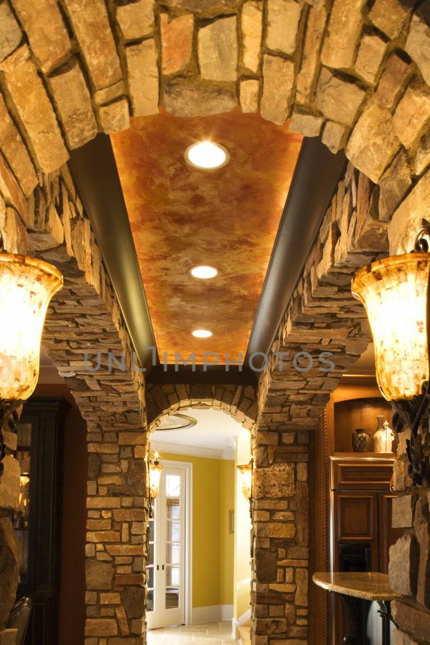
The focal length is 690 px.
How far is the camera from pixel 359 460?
5.72 metres

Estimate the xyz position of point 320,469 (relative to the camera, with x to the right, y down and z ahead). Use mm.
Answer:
(945, 1314, 6107)

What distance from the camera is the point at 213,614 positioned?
34.6 ft

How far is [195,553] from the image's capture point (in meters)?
10.3

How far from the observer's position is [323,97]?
191 centimetres

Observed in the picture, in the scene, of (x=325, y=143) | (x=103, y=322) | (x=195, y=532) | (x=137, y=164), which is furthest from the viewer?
(x=195, y=532)

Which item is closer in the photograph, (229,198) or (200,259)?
(229,198)

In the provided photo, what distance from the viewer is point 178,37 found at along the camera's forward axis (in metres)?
1.80

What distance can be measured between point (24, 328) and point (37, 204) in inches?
24.3

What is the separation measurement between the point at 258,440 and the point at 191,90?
4641 mm

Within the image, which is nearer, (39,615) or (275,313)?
(275,313)

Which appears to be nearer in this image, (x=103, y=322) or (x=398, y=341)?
(x=398, y=341)

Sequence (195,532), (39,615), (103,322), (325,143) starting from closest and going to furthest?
(325,143), (103,322), (39,615), (195,532)

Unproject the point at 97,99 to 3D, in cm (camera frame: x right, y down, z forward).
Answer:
(-33, -62, 194)

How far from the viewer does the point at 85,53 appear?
5.82ft

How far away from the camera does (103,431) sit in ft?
20.5

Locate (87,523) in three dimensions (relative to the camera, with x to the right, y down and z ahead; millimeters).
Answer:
(-1149, 1814, 6102)

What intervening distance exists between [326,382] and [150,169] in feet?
8.19

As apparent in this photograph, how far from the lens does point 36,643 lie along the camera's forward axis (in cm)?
563

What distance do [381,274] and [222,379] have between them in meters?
4.69

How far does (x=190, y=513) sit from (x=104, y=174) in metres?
8.48

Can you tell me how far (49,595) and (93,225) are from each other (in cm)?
394

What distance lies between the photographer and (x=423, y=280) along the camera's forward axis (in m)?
1.68
